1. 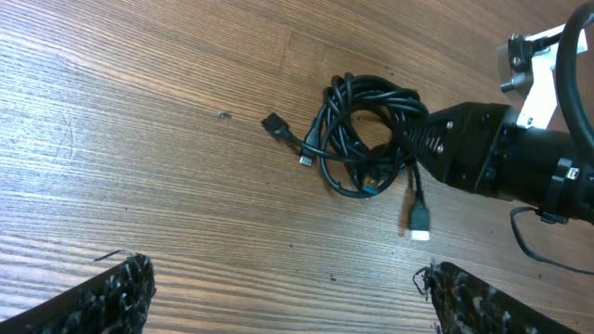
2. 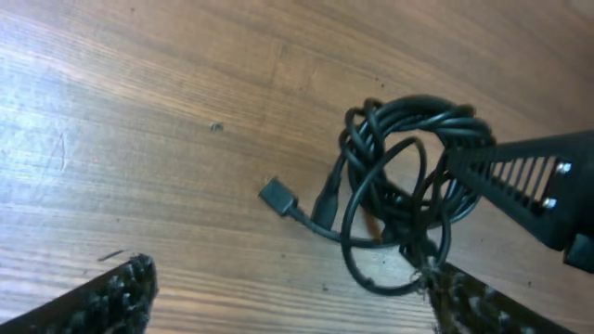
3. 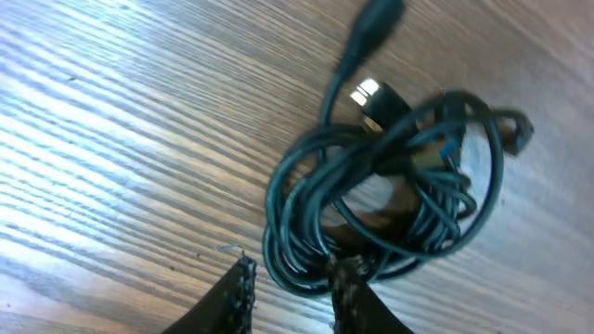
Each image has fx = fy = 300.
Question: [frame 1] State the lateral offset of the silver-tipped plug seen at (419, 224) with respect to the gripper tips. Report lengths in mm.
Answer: Relative to the jaws, the side-to-side position of the silver-tipped plug seen at (419, 224) is 132 mm to the right.

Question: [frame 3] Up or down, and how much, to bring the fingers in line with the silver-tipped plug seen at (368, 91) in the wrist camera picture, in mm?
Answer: To line the gripper up with the silver-tipped plug seen at (368, 91) in its own frame, it must move 38 mm up.

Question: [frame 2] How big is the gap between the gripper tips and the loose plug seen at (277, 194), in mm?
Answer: The gap between the jaw tips and the loose plug seen at (277, 194) is about 175 mm.

